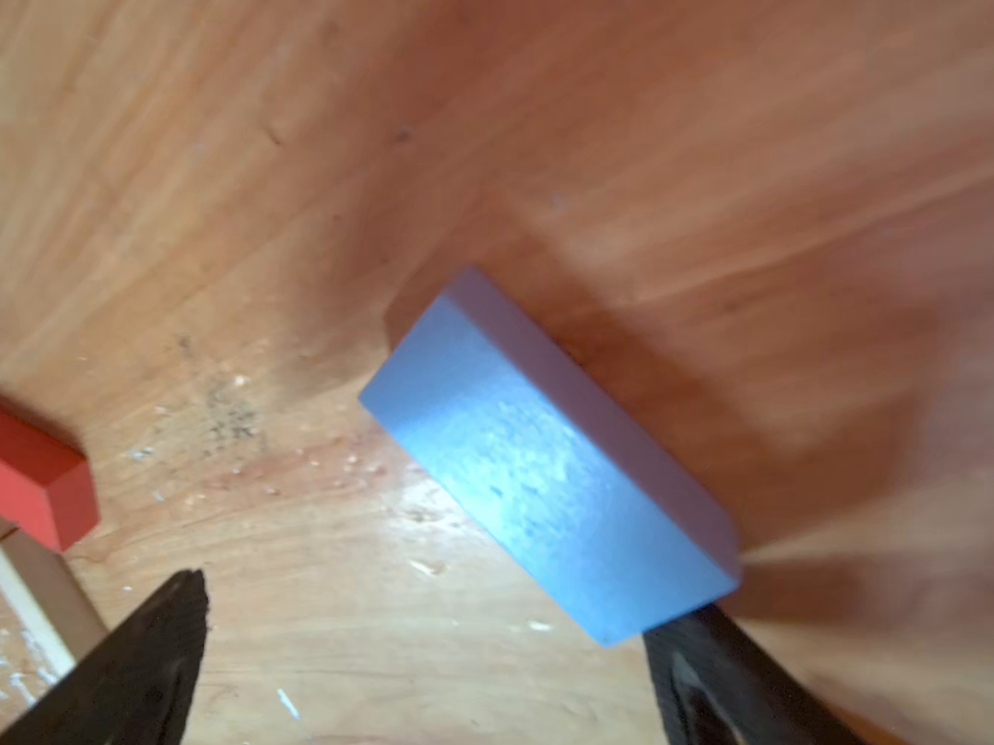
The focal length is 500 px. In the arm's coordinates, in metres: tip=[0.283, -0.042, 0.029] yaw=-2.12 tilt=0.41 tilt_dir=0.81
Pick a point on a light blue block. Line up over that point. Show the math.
Light blue block: at (546, 461)
Going straight down, the gripper lands at: (463, 526)
Gap right in the picture ≈ 0.019 m
Gap up in the picture ≈ 0.033 m
Picture right, in the arm's axes = (cos(yaw), sin(yaw)) = (cos(-2.12), sin(-2.12)) = (-0.522, -0.853)
Picture up, in the arm's axes = (-sin(yaw), cos(yaw)) = (0.853, -0.522)
Move = gap right × picture right + gap up × picture up = 0.019 × (-0.522, -0.853) + 0.033 × (0.853, -0.522) = (0.018, -0.033) m
Goal = tip + move = (0.283, -0.042) + (0.018, -0.033) = (0.301, -0.075) m
Distance to move = √(0.018² + (-0.033)²) = 0.038 m
Already lined up (within 0.02 m)? 0.038 ≥ 0.02, so no
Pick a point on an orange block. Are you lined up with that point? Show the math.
Orange block: at (9, 464)
Going straight down, the gripper lands at: (463, 526)
Gap right in the picture ≈ -0.153 m
Gap up in the picture ≈ -0.023 m, after correcting for the viewing angle (in raw pixels, the point is above the landing spot)
Picture right, in the arm's axes = (cos(yaw), sin(yaw)) = (cos(-2.12), sin(-2.12)) = (-0.522, -0.853)
Picture up, in the arm's axes = (-sin(yaw), cos(yaw)) = (0.853, -0.522)
Move = gap right × picture right + gap up × picture up = -0.153 × (-0.522, -0.853) + (-0.023) × (0.853, -0.522) = (0.060, 0.143) m
Goal = tip + move = (0.283, -0.042) + (0.060, 0.143) = (0.343, 0.101) m
Distance to move = √(0.060² + 0.143²) = 0.155 m
Lined up (within 0.02 m)? 0.155 ≥ 0.02, so no
